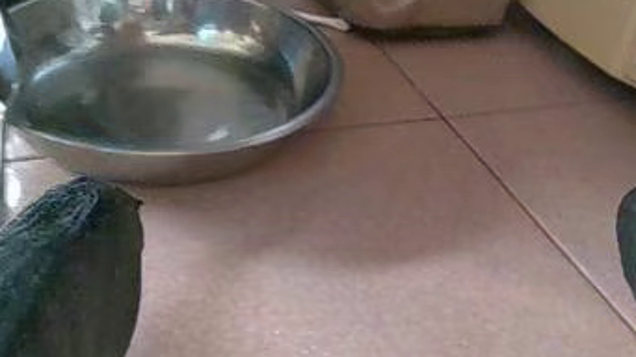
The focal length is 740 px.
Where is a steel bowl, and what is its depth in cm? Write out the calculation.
Position in the image: (164, 84)
Opposite edges: (20, 78), (336, 89)
Apparent size = sqrt((336 - 20)^2 + (89 - 78)^2) = 316 px
Real size: about 13.9 cm
Depth = focal length * real size / apparent size = 740 * 13.9 / 316 = 32.6 cm
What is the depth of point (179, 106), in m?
0.342
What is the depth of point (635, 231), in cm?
9.6
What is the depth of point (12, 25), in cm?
32.5
